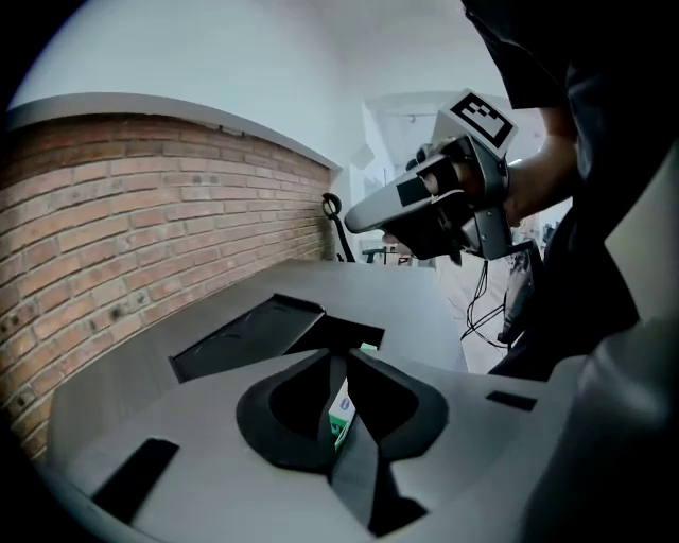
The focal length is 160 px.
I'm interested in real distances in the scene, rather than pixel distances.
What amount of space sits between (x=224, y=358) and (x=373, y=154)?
184.9 cm

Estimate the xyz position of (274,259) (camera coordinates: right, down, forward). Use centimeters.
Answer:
(-37.0, -6.9, 85.1)

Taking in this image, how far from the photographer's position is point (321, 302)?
455mm

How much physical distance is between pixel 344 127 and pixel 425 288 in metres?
1.50

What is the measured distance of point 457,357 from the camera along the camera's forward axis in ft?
0.75

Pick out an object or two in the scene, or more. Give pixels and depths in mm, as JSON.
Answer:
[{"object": "small package", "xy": [341, 412], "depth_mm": 128}]

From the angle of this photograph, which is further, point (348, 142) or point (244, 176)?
point (348, 142)

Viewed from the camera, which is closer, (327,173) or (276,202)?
(276,202)

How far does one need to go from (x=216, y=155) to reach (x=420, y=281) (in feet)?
3.10

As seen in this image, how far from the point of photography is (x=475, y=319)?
4.937 ft

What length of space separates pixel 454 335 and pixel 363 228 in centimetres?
31.4

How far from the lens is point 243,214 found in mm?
645

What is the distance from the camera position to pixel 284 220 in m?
0.90

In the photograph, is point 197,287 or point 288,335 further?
point 197,287

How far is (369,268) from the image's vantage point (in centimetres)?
72.0

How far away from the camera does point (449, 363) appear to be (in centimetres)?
22.3

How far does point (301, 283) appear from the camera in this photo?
60.0 centimetres

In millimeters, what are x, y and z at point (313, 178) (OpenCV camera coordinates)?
(-210, -717, 1123)
